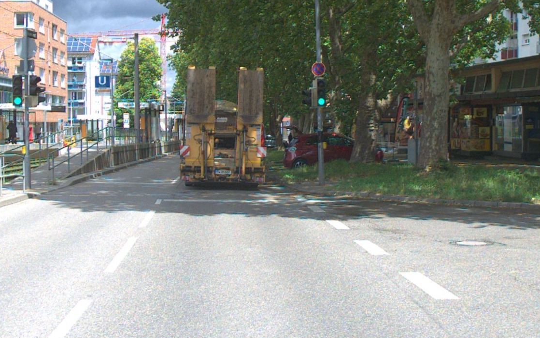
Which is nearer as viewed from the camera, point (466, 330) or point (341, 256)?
point (466, 330)

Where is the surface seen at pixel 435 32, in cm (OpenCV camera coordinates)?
(454, -357, 2156)

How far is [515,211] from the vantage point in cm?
1635

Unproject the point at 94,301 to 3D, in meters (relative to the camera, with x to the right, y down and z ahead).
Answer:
(-1.63, 1.17, 7.22)

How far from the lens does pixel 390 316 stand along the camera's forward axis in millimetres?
6809

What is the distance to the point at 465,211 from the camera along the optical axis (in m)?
16.4

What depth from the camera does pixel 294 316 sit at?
22.1 ft

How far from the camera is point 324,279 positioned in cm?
855

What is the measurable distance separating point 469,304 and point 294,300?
1.60m

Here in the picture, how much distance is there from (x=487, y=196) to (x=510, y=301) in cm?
1097

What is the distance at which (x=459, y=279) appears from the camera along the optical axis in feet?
28.1

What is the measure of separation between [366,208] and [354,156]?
38.6ft

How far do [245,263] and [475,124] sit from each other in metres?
28.5

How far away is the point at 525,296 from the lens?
7.68 m

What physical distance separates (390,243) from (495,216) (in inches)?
181

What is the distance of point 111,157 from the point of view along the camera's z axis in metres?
35.2

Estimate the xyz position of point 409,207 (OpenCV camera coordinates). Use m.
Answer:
(3.07, 0.80, 17.51)

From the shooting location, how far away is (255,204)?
18.3 metres

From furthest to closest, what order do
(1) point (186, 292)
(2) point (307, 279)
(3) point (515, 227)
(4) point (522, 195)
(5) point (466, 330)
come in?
(4) point (522, 195) > (3) point (515, 227) > (2) point (307, 279) > (1) point (186, 292) > (5) point (466, 330)

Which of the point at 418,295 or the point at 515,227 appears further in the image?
the point at 515,227

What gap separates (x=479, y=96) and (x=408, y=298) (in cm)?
2905

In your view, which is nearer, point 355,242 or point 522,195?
point 355,242

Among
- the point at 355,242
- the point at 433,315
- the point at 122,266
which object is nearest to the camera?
the point at 433,315
